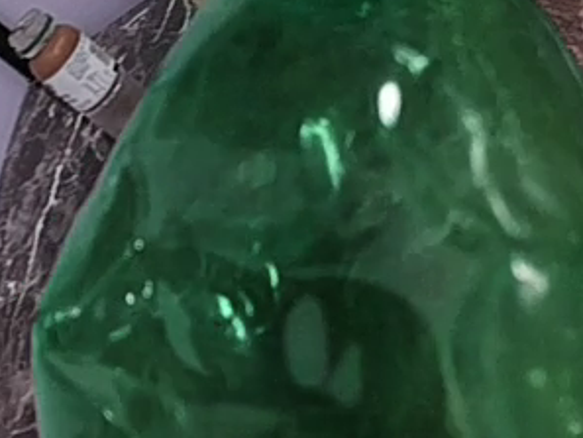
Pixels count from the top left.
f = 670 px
Prompt: Estimate depth: the spot at column 287, row 138. Reply in plain English.
Response: Depth: 5.1 centimetres.

Prompt: How far apart, point to point, are the spot at column 364, row 203 and the spot at column 334, row 374? Reply in plain English.
Response: It comes to 1.2 centimetres.

Prompt: I need to know which is nearer the camera, the spot at column 71, row 99 or the spot at column 430, row 158. Reply in plain English.
Response: The spot at column 430, row 158, by the look of it.

